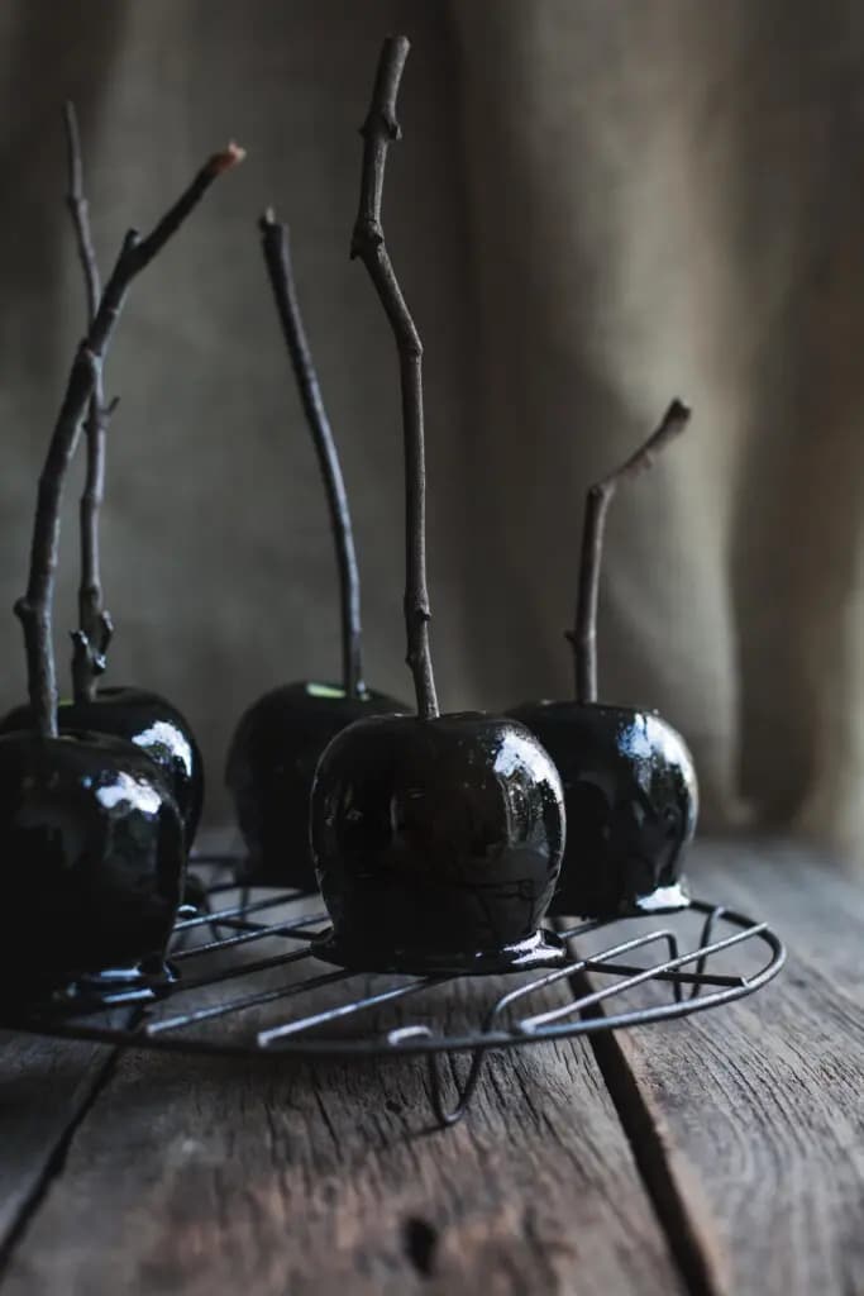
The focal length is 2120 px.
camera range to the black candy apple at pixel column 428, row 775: 607 millimetres.
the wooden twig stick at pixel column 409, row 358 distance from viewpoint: 626 millimetres.
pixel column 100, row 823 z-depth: 585 millimetres.
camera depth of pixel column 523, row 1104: 612 millimetres.
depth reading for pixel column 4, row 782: 588 millimetres.
